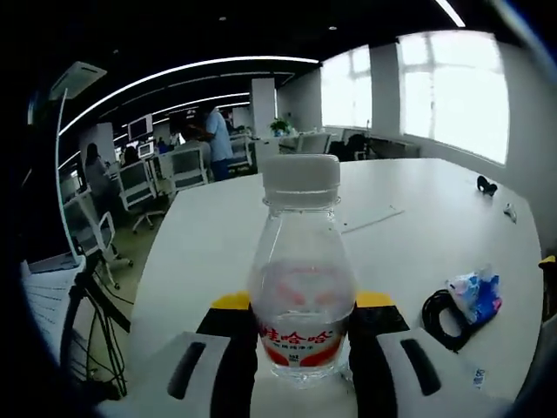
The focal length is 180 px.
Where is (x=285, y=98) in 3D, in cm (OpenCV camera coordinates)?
(-36.8, -403.1, 550.9)

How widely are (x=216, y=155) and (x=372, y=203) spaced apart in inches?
83.61

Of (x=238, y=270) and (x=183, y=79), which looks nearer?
(x=238, y=270)

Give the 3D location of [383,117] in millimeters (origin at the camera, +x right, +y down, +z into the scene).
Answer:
(1441, -1618, 2505)

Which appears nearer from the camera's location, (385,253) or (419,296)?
(419,296)

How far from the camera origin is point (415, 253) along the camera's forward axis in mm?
332

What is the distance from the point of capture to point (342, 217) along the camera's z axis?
48.3 centimetres

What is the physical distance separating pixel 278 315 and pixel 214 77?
535.6 cm

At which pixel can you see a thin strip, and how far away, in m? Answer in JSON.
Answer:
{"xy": [370, 223], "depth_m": 0.451}

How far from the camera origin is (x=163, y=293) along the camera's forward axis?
0.848ft

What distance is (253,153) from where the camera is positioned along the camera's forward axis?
2.835 metres

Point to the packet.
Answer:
[475, 294]

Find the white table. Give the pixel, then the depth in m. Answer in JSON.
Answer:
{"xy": [218, 252], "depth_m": 0.371}

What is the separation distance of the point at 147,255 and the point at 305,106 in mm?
5095

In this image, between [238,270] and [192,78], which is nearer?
[238,270]

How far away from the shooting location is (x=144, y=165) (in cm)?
171.2

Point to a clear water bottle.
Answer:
[301,279]

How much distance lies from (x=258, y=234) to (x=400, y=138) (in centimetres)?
283.9

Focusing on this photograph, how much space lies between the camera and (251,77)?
422.5 centimetres

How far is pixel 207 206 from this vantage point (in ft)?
1.911

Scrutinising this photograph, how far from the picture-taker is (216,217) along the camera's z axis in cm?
51.5
